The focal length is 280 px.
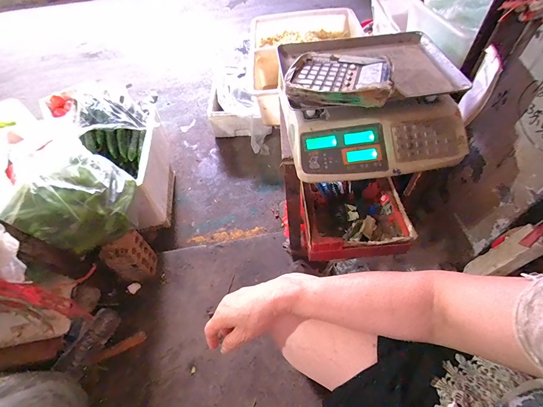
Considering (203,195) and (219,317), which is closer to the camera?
(219,317)

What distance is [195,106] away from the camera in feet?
5.274

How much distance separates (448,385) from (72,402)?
75.9 centimetres

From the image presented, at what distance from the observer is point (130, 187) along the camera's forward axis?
0.815 m

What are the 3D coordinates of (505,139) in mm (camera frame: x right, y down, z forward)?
(520, -143, 623)

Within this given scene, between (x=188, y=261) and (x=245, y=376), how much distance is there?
389 millimetres

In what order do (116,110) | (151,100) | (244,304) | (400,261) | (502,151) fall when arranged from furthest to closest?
(151,100) > (116,110) > (400,261) > (502,151) > (244,304)

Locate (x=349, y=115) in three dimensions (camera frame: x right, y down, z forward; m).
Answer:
(0.147, -0.166, 0.527)

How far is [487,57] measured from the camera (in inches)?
20.93

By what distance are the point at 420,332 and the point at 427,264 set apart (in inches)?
21.15

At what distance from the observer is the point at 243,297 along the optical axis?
0.403 m

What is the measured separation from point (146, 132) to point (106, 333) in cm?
68.6

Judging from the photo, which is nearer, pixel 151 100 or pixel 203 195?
pixel 203 195

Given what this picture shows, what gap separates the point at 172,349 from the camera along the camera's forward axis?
2.616 ft

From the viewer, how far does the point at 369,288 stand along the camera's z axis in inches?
14.28

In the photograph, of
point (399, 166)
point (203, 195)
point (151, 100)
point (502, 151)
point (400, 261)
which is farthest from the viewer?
point (151, 100)

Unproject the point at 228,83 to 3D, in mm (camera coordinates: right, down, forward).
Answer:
(-221, -621, 1448)

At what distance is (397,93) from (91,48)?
2.096m

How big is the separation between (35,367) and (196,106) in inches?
52.50

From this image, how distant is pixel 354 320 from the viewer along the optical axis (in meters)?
0.362

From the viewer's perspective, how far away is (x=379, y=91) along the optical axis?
43.7 cm

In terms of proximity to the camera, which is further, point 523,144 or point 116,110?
point 116,110

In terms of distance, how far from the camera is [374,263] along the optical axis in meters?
0.812
